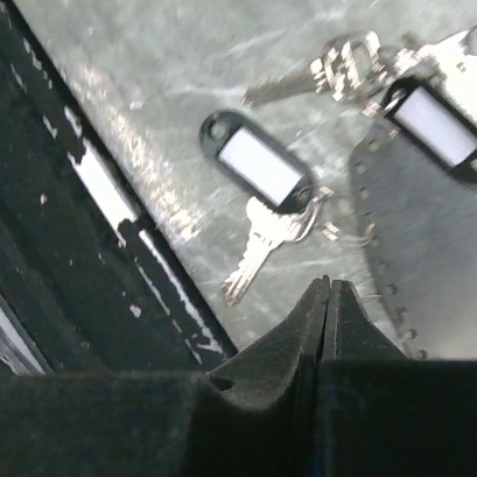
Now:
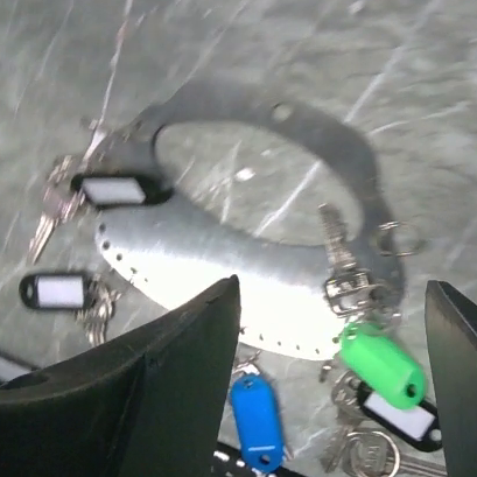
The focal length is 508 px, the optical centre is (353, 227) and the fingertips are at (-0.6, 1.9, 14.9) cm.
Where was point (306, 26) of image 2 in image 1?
out of view
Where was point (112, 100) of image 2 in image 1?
out of view
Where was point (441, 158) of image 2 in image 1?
out of view
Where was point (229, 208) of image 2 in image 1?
out of view
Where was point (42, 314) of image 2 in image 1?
[211, 167]
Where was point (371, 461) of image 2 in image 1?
out of view
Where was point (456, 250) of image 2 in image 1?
out of view
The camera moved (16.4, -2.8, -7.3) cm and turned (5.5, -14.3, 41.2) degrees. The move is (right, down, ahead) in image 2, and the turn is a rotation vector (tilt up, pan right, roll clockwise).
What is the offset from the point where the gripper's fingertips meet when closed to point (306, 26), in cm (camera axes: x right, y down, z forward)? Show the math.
Same point in image 1: out of view, so can't triangulate
Estimated depth: about 23.8 cm
Right of the camera = (x - centre x) * depth / focal length = (306 - 353) * 23.8 / 508 = -2.2 cm
Down from the camera = (y - centre y) * depth / focal length = (26 - 227) * 23.8 / 508 = -9.4 cm
Offset = (right, down, depth) - fingertips = (-2.2, -9.4, 23.8) - (-0.6, 1.9, 14.9) = (-1.6, -11.3, 8.9) cm
Between the fingers? no
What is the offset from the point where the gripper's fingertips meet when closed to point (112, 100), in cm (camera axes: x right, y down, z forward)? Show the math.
Same point in image 1: out of view, so can't triangulate
Estimated depth: about 25.9 cm
Right of the camera = (x - centre x) * depth / focal length = (112 - 353) * 25.9 / 508 = -12.3 cm
Down from the camera = (y - centre y) * depth / focal length = (100 - 227) * 25.9 / 508 = -6.5 cm
Offset = (right, down, depth) - fingertips = (-12.3, -6.5, 25.9) - (-0.6, 1.9, 14.9) = (-11.7, -8.4, 11.0) cm
Between the fingers? no
